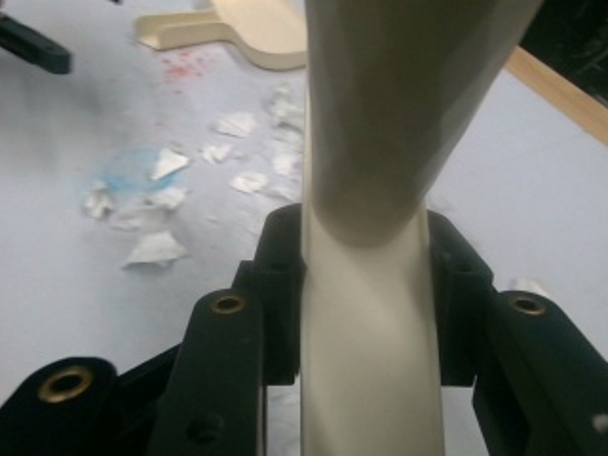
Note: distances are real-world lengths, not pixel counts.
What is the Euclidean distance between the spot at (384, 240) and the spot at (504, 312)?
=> Roughly 30 millimetres.
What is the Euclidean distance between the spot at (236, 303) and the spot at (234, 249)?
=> Roughly 192 millimetres.
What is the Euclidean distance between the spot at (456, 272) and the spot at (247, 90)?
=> Roughly 332 millimetres.
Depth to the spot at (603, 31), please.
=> It's 1494 millimetres away.
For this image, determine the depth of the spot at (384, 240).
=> About 90 millimetres from the camera.
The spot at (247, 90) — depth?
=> It's about 371 millimetres away.
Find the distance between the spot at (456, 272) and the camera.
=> Looks like 77 millimetres.
